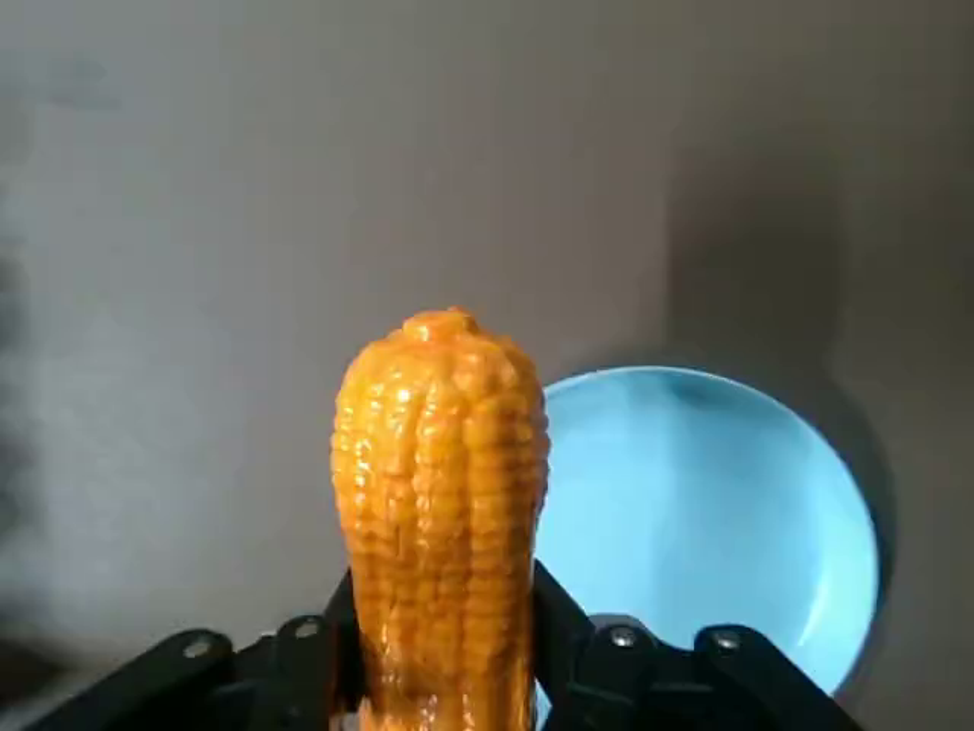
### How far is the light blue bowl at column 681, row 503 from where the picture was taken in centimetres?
24.7

